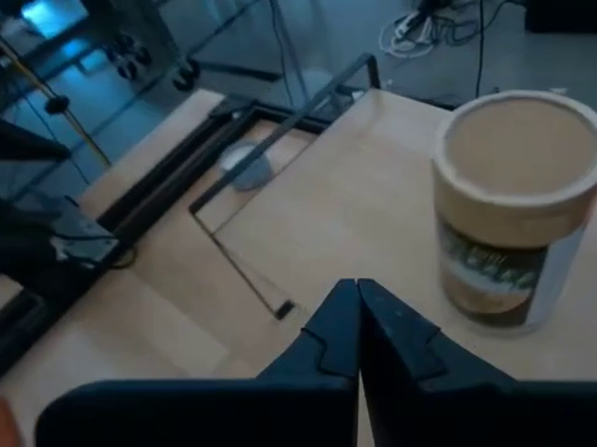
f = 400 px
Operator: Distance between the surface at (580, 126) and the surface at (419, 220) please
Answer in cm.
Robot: 13.5
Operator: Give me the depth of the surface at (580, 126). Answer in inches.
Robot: 5.5
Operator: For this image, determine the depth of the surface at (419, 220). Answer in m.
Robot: 0.268
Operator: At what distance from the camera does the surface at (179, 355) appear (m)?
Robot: 0.432
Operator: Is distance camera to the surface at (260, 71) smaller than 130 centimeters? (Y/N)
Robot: N
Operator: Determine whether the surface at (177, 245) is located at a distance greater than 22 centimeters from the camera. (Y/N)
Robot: Y
